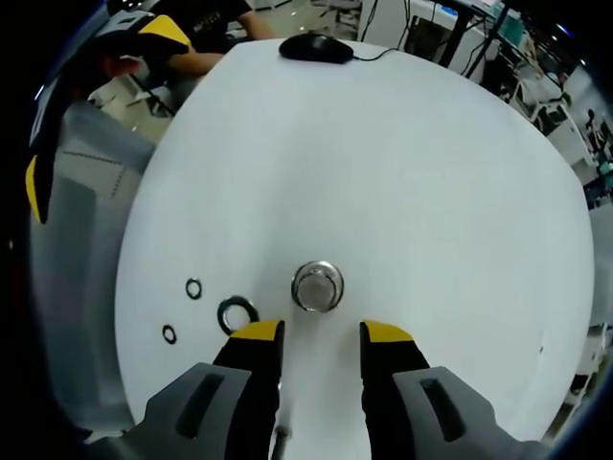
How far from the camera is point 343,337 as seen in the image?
137 millimetres

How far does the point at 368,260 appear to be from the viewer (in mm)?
150

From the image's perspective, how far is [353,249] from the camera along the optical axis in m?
0.152

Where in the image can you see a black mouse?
(316, 46)

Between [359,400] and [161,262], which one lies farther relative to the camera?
[161,262]

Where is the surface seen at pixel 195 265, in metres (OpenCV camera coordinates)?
(-0.100, 0.027, 0.151)

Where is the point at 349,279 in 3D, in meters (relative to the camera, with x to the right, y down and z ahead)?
(0.026, 0.033, 0.147)

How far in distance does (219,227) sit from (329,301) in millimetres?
106

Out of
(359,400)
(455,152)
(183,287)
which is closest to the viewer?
(359,400)

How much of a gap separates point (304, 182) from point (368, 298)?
0.347 ft

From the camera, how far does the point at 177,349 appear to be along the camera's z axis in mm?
133

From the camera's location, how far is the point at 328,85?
19.7 centimetres

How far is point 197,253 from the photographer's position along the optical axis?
0.153 metres

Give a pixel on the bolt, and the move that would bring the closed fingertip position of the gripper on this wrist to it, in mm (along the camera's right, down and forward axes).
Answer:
[316, 284], offset (-2, -26, 20)

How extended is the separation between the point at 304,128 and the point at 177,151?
14.7 cm

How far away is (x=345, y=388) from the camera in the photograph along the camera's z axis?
126 mm

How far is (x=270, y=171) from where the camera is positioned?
0.554ft

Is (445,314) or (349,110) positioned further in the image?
(349,110)

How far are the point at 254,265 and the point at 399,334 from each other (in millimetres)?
113
